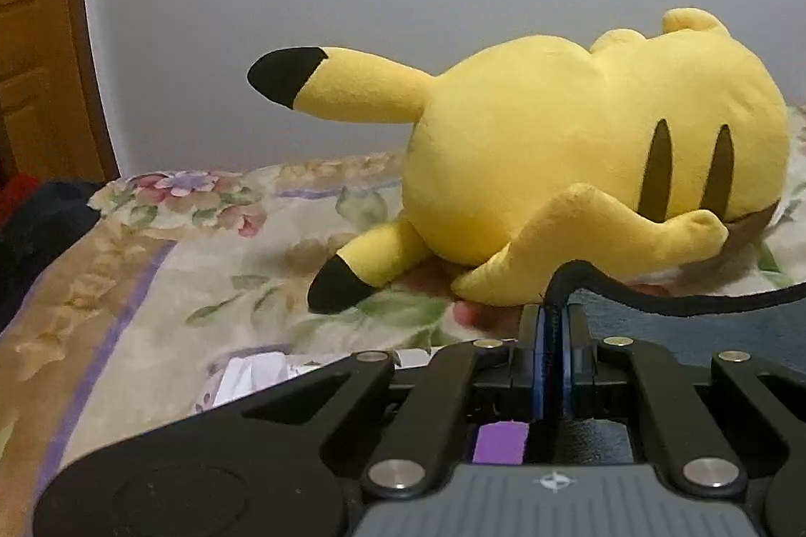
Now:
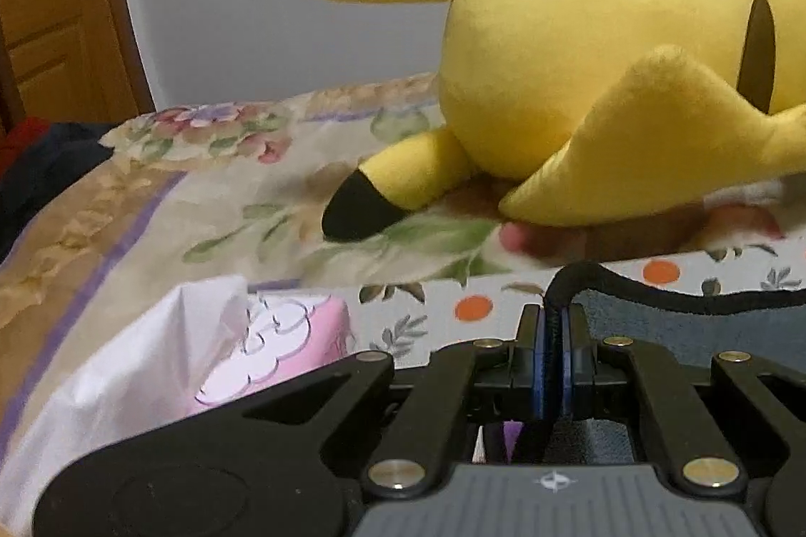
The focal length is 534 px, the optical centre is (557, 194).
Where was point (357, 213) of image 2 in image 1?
[336, 290]
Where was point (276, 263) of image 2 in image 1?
[269, 330]
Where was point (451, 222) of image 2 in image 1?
[412, 299]
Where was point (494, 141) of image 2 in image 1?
[448, 239]
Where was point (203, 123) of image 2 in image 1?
[183, 193]
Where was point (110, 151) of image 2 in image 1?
[98, 213]
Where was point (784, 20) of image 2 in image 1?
[680, 142]
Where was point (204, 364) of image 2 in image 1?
hidden
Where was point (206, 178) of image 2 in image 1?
[194, 247]
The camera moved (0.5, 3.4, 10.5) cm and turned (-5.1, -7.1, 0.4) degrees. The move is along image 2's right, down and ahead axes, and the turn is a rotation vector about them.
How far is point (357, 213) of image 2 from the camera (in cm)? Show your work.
Same point in image 1: (336, 290)
Lens distortion: too large to triangulate
Depth by eye ≈ 38.6 cm
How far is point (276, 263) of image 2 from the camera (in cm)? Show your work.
Same point in image 1: (269, 330)
Lens distortion: too large to triangulate
Depth by eye ≈ 36.6 cm
